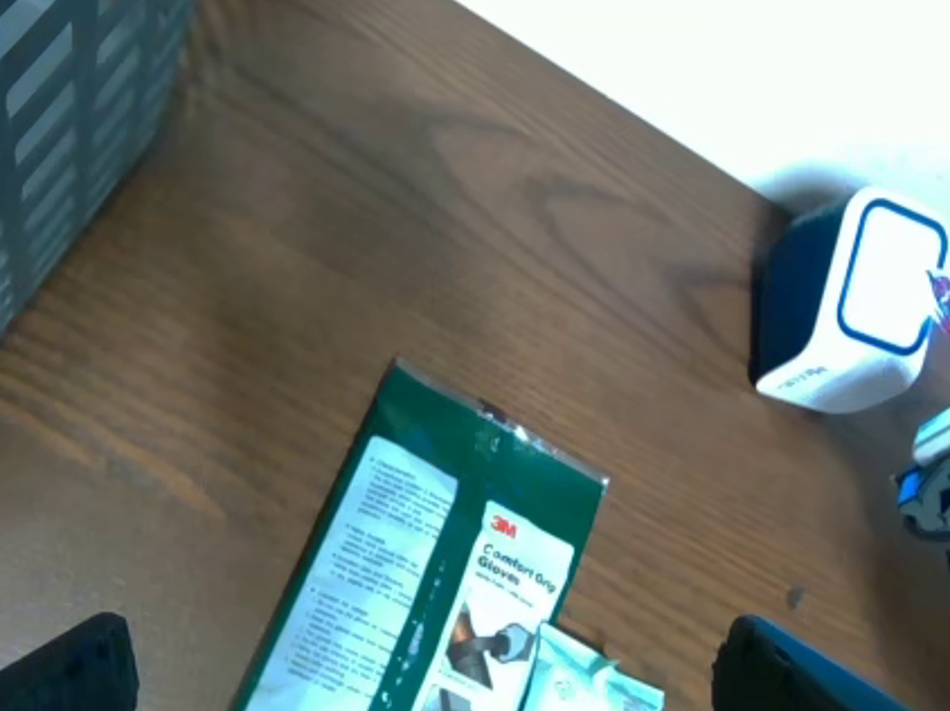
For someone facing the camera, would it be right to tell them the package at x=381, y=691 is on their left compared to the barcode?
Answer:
no
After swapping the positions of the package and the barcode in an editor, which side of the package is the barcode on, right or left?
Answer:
left
